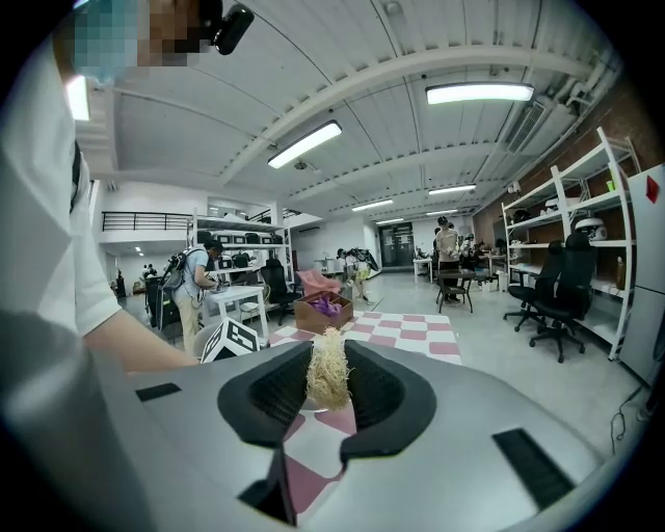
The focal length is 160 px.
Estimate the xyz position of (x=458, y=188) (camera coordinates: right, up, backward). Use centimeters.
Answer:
(309.2, 181.3, -294.4)

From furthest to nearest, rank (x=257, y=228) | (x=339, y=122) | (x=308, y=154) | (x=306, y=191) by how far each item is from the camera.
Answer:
1. (x=306, y=191)
2. (x=257, y=228)
3. (x=308, y=154)
4. (x=339, y=122)

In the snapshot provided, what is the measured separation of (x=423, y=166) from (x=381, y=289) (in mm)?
3243

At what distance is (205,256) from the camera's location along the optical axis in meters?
1.336

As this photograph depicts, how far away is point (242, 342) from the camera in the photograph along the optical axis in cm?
18.7

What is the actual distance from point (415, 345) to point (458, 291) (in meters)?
2.625

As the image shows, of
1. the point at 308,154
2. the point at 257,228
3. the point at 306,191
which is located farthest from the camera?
the point at 306,191

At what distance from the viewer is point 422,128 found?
1.740m

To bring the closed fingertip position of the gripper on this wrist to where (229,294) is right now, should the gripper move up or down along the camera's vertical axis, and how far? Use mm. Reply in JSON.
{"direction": "down", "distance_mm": 302}

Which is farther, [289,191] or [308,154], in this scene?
[289,191]

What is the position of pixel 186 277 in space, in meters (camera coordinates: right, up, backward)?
(-1.399, -0.139, -1.205)

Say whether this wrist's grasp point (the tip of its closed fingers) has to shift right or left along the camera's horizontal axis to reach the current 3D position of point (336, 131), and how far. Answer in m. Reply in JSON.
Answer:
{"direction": "right", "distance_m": 0.072}

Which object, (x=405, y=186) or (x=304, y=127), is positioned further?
(x=405, y=186)

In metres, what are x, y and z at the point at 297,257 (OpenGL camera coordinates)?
(-1.189, 0.235, -5.599)

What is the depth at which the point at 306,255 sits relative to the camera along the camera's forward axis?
5463 millimetres

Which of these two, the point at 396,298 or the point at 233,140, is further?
the point at 396,298

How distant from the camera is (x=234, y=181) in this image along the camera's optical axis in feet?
9.404

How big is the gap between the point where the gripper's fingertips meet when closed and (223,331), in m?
0.154

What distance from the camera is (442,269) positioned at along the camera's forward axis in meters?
2.680

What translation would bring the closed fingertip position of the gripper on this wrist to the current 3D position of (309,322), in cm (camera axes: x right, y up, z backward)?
(-7.2, -16.5, -45.0)

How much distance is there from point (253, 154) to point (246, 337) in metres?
2.650

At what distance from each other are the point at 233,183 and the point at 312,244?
10.098 feet

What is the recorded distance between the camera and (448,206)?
15.442ft

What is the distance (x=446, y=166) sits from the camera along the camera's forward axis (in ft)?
8.961

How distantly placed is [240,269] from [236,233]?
2.391 ft

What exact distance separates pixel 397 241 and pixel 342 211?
2326 millimetres

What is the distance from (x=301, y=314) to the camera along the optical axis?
0.571 metres
